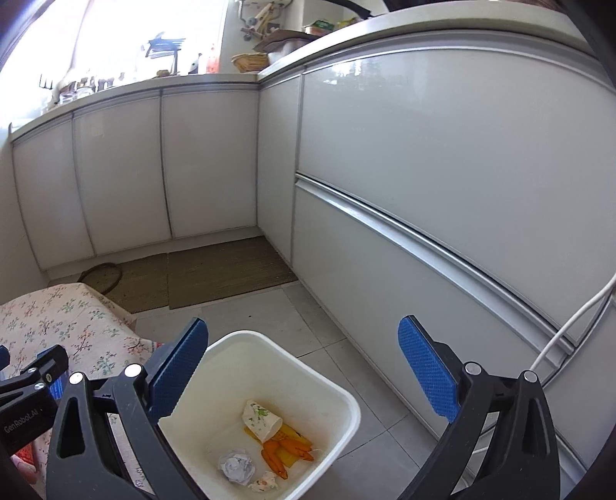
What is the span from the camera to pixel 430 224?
0.303 metres

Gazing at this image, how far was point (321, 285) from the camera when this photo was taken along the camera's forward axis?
0.636 m

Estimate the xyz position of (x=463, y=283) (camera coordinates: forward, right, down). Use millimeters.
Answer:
(263, 213, 39)

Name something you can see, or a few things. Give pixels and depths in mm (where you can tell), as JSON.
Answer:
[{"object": "white cable", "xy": [574, 319]}, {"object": "pale countertop", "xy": [127, 87]}, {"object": "wicker basket", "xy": [250, 62], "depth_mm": 744}]

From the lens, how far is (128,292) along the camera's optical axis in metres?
0.725

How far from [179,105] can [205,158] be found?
0.251 m

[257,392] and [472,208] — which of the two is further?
[257,392]

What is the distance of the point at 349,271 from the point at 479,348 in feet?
1.044

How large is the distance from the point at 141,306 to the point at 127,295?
0.107 m

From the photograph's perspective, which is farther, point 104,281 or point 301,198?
point 104,281

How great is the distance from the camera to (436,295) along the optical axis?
1.014 feet

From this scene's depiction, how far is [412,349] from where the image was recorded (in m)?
0.086

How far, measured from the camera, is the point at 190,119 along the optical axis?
72.8 cm

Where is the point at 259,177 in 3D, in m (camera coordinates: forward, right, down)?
(0.954, -0.188, -0.325)

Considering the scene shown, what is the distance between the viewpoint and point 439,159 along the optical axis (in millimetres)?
265

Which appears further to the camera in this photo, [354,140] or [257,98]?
[257,98]

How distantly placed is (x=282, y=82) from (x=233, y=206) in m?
0.567

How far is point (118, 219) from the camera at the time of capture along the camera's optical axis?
0.760m
